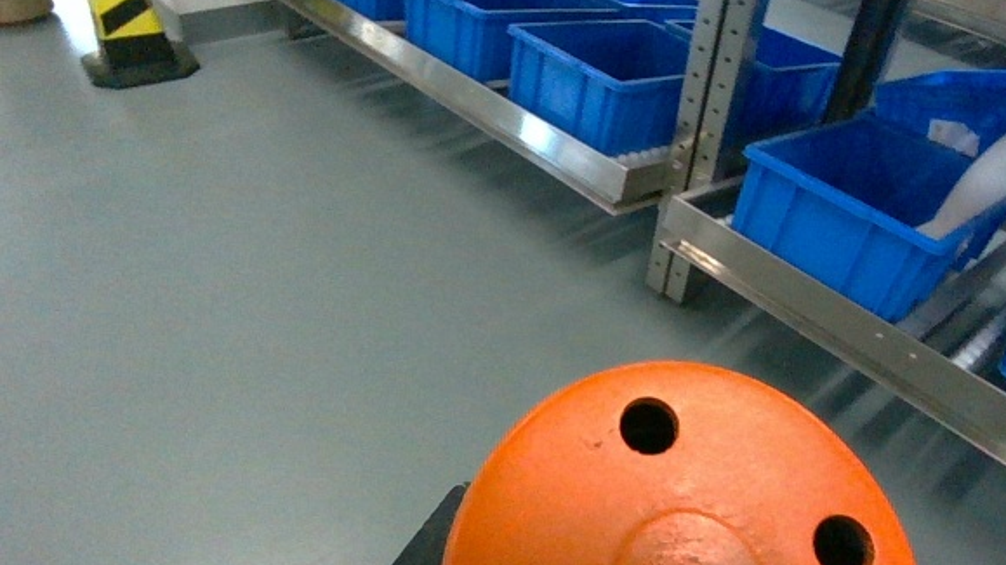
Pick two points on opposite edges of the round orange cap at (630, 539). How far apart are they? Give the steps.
Physical size ≈ 4.6 cm
Edges: (449, 539), (906, 539)
Size in the image = 906 - 449 = 457 px
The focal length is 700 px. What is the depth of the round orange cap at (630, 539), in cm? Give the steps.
Distance from the camera = focal length * physical size / size in the image = 700 * 4.6 / 457 = 7.0 cm
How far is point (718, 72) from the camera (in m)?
1.28
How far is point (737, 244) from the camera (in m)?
1.25
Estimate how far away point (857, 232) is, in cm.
108.9
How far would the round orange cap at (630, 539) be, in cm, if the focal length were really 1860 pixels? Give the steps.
Distance from the camera = focal length * physical size / size in the image = 1860 * 4.6 / 457 = 18.7 cm
